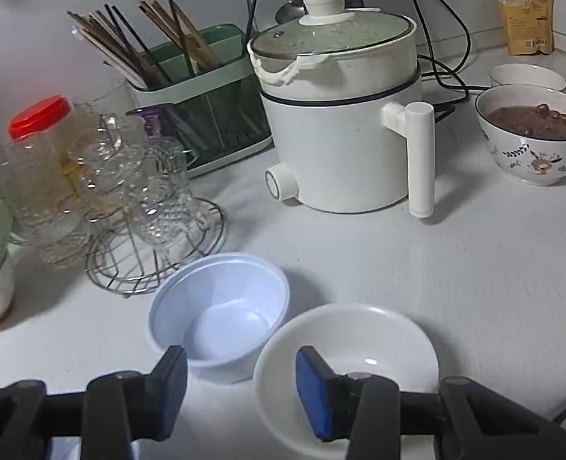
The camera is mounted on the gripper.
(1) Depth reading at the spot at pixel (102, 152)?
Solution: 0.445 metres
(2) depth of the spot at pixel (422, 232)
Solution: 0.425 metres
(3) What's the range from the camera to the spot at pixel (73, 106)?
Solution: 0.515 metres
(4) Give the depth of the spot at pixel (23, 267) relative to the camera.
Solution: 0.517 metres
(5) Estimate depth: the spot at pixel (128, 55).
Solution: 0.485 metres
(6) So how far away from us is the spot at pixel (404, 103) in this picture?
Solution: 0.399 metres
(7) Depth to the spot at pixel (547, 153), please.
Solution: 0.392 metres
